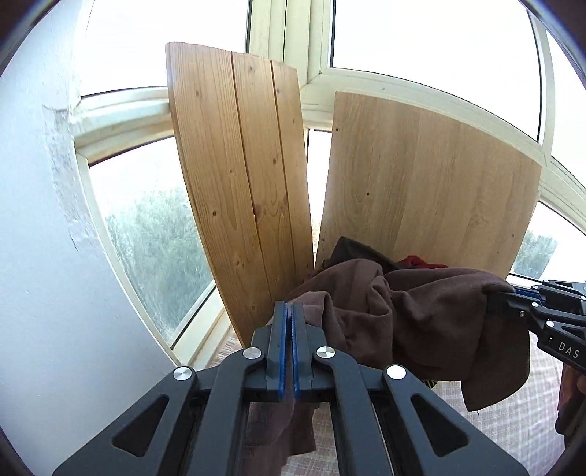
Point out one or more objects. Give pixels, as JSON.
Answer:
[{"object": "window", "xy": [154, 238]}, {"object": "brown fleece", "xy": [420, 310]}]

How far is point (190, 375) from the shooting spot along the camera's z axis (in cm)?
6.1

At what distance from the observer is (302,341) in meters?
0.083

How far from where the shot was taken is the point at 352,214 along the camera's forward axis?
43.9cm

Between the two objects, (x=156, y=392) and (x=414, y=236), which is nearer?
(x=156, y=392)

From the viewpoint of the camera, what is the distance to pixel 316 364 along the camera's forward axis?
0.230 ft

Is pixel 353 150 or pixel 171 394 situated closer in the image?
pixel 171 394

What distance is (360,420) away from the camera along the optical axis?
1.71 inches

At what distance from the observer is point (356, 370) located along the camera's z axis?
0.208 ft

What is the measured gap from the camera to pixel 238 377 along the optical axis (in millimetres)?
61

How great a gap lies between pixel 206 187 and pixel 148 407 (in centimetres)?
18.1

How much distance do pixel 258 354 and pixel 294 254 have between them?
346 mm

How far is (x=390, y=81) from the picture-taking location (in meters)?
0.317

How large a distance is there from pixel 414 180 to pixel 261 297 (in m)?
0.347

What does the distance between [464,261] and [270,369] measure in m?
0.542

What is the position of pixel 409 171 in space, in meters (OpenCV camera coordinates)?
(0.227, -0.143, 0.365)

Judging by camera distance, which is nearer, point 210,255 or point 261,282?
point 210,255

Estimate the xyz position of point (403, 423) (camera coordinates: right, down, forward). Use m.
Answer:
(0.030, 0.047, 0.040)
